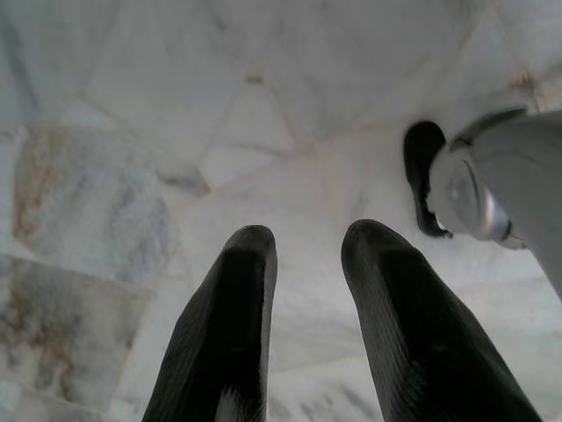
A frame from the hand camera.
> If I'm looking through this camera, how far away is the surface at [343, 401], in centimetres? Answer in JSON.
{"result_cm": 71.4}
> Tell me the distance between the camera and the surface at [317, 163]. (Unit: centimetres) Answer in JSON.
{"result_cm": 67.1}
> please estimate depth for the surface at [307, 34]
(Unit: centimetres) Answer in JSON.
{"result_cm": 65.2}
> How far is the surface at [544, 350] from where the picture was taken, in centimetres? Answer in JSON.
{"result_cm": 62.8}
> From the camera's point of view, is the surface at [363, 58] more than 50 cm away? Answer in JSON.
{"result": true}
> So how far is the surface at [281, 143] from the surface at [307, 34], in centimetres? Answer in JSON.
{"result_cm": 20.3}
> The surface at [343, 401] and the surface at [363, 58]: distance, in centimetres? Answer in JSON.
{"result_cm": 65.9}
